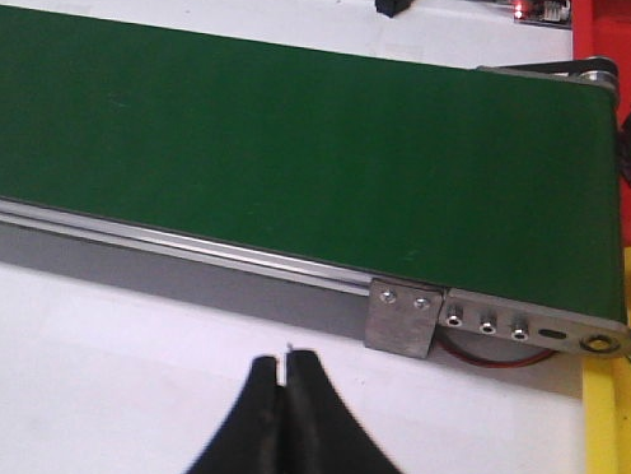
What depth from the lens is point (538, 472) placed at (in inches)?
12.19

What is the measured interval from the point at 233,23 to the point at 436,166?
26.1 cm

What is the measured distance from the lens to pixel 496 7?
0.52m

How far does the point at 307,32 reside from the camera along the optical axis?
0.50 metres

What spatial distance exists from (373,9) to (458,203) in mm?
265

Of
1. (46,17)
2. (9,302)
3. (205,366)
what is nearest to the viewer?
(205,366)

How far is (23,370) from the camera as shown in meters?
0.34

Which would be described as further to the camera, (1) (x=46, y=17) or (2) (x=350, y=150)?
(1) (x=46, y=17)

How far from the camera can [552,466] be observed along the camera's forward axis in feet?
1.02

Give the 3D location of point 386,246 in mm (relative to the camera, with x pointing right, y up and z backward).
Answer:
(33, -5, -300)

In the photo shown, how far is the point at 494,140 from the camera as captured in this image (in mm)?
338

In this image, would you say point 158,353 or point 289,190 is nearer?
point 289,190

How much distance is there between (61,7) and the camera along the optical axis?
1.718ft

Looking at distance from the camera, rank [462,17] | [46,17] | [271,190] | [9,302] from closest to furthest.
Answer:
[271,190]
[9,302]
[46,17]
[462,17]

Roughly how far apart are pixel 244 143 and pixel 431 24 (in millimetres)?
243

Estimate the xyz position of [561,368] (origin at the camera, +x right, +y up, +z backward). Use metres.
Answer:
(0.129, -0.069, -0.340)

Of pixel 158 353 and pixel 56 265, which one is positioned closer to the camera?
pixel 158 353

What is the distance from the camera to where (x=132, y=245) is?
0.32m

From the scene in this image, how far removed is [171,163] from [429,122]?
0.14 meters

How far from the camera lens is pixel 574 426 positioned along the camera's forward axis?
323 mm

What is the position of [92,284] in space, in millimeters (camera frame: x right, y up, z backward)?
(-133, -29, -369)

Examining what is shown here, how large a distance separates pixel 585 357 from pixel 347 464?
268 millimetres

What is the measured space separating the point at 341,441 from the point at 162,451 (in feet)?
0.85
